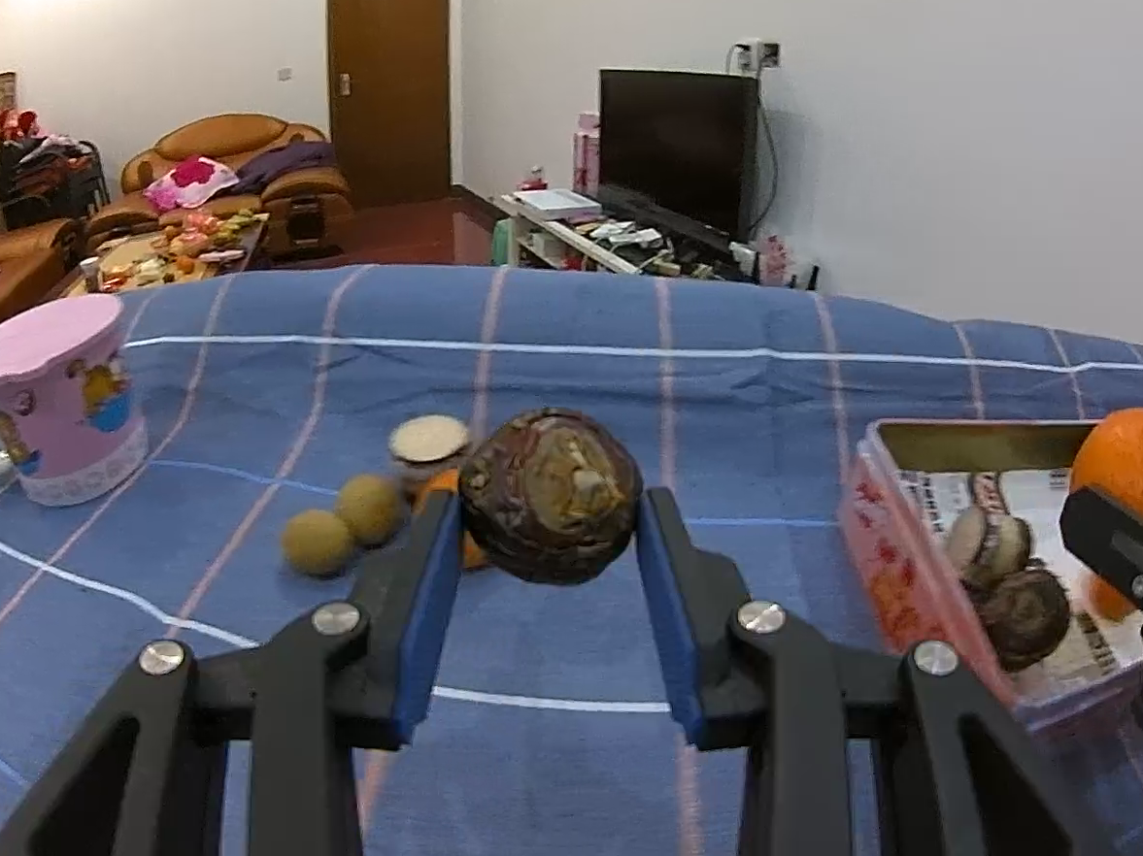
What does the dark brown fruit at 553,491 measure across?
3.5 cm.
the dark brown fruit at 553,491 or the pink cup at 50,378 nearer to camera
The dark brown fruit.
